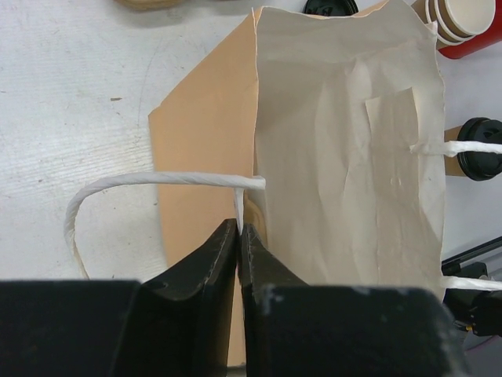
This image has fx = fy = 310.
**If the black lid @ 480,165 must end up exactly halfway across the photo, which way does it travel, right or left?**
Left.

**If the white twisted paper handle @ 241,184 started tipping sideways toward the black lid @ 480,165, which side of the white twisted paper handle @ 241,184, right or left as the camera sees it, would need a brace?**
Right.

